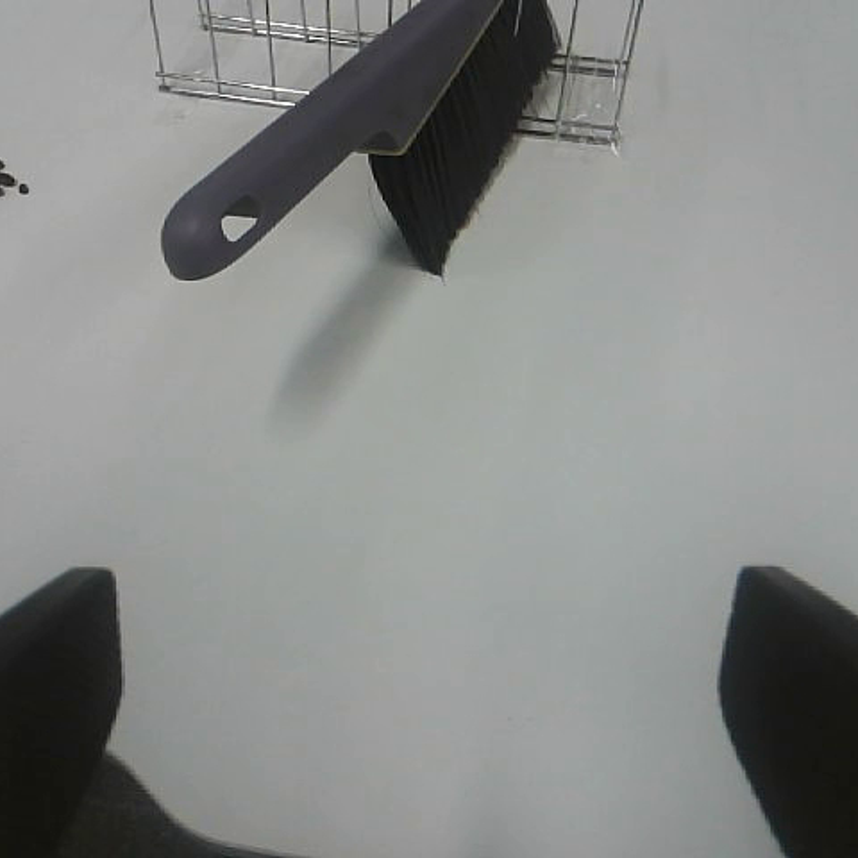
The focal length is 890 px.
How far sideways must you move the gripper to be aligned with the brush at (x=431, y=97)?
right 1.3cm
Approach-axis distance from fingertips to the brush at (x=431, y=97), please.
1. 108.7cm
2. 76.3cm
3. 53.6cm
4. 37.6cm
4.
